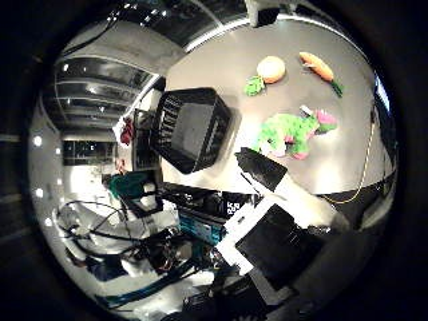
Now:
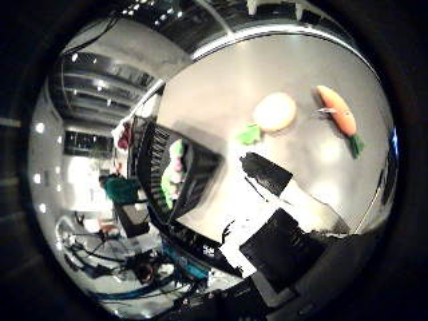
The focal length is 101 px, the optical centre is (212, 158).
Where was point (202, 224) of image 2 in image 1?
[223, 179]
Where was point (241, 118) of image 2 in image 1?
[245, 79]
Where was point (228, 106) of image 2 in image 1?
[233, 73]
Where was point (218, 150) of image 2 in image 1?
[230, 104]
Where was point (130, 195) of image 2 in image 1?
[137, 190]
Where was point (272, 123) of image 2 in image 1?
[270, 72]
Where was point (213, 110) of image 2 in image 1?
[220, 78]
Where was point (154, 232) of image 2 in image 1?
[170, 208]
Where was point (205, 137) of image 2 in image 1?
hidden
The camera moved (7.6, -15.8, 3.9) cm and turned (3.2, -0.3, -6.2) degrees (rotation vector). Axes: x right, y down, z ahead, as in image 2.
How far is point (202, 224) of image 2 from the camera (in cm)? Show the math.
In image 1: (223, 179)
Lens distortion: too large to triangulate
Estimated depth ≈ 35.9 cm
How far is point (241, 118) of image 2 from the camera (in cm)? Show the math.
In image 1: (245, 79)
Lens distortion: too large to triangulate
Estimated depth ≈ 31.3 cm
